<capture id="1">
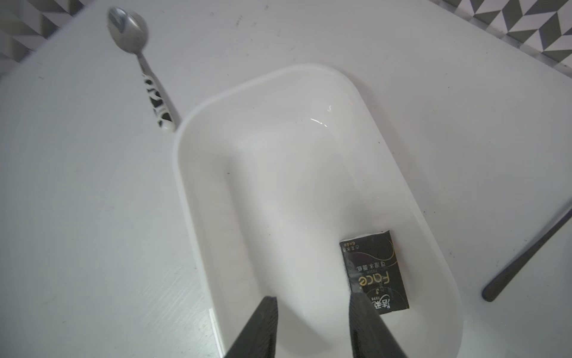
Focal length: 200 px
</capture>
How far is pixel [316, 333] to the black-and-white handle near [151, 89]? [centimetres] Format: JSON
{"answer_cm": 32.4}
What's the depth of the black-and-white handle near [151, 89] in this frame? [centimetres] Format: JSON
{"answer_cm": 25.5}
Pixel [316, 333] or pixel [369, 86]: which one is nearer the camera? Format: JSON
{"answer": "pixel [316, 333]"}
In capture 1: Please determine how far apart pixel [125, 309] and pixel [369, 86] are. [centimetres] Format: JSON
{"answer_cm": 35.9}
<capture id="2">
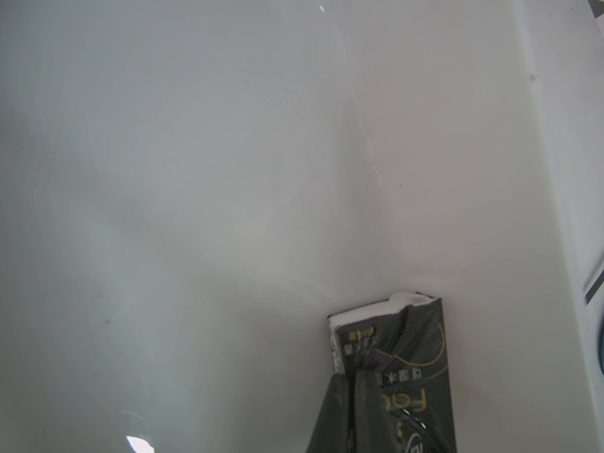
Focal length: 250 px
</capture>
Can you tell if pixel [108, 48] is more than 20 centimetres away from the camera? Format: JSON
{"answer": false}
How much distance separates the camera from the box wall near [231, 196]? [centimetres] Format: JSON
{"answer_cm": 10.0}
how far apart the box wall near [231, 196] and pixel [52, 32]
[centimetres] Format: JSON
{"answer_cm": 6.7}
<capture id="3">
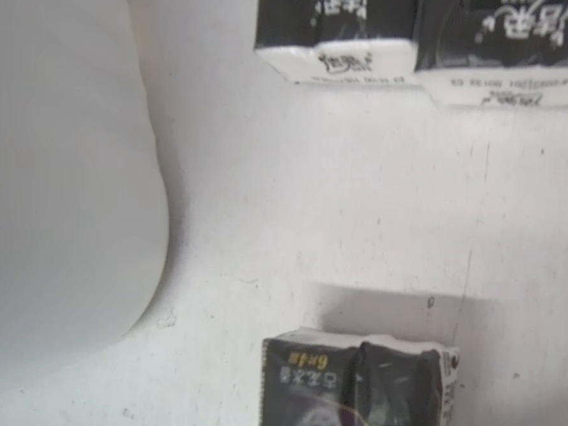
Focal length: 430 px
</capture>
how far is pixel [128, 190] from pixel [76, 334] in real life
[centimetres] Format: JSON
{"answer_cm": 3.9}
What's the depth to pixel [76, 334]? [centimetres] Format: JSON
{"answer_cm": 13.8}
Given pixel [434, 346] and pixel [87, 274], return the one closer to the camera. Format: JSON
{"answer": "pixel [434, 346]"}
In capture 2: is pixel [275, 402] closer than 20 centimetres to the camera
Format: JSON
{"answer": true}
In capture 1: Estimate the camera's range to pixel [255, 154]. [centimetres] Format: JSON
{"answer_cm": 23.2}
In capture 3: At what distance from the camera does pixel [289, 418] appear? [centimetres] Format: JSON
{"answer_cm": 9.1}
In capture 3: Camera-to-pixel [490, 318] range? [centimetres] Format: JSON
{"answer_cm": 9.7}
